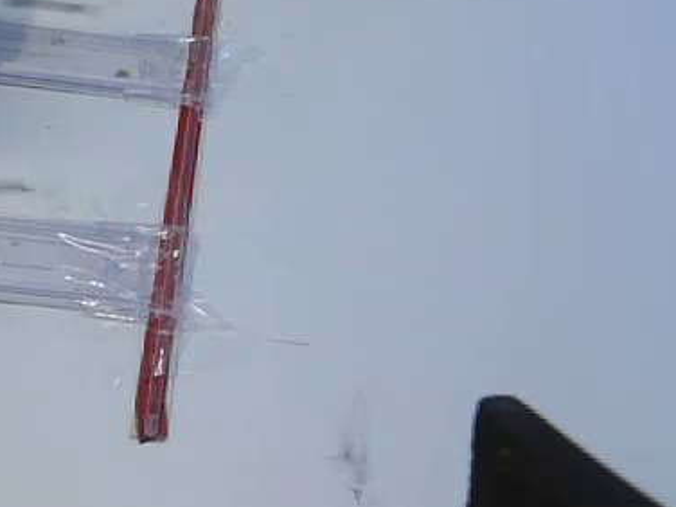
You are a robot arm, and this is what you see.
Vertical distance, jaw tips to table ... 0.169 metres.
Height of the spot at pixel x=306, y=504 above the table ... 0.000 metres.
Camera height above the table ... 0.285 metres.
